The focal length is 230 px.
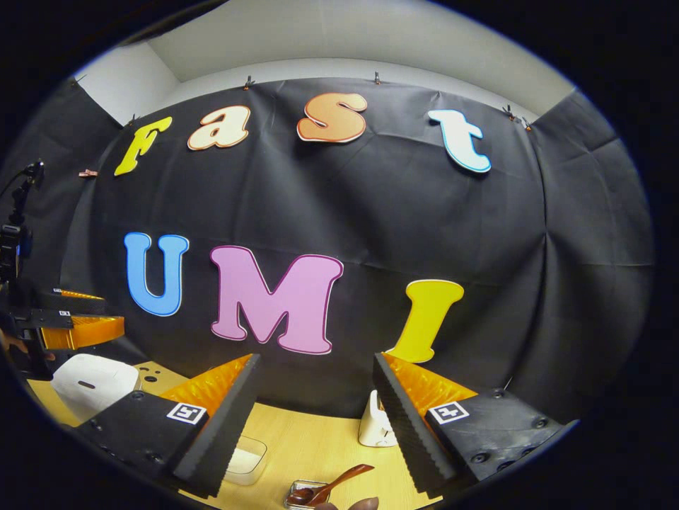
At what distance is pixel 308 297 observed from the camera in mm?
531

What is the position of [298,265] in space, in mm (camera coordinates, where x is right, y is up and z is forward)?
(-96, -30, 529)

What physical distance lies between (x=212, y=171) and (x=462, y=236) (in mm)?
715

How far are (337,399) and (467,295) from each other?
515 mm

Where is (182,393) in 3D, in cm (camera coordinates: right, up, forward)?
(-7.2, -7.5, 6.8)

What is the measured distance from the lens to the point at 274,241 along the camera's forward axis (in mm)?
532

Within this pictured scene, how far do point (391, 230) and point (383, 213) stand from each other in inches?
2.01

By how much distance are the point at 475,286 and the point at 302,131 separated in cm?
68.7

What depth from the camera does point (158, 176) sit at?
0.505 m

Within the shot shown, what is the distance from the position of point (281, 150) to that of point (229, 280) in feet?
1.391

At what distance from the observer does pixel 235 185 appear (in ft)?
1.739

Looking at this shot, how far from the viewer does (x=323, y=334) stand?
536 millimetres

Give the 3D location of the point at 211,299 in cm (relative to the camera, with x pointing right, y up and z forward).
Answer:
(-34.0, -13.7, 52.5)

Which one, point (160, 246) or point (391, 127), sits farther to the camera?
point (391, 127)

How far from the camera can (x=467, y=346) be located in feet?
1.745

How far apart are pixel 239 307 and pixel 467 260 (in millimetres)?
619

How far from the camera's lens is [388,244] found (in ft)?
1.771

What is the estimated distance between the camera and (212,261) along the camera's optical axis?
522 millimetres

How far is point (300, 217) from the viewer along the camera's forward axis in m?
0.538
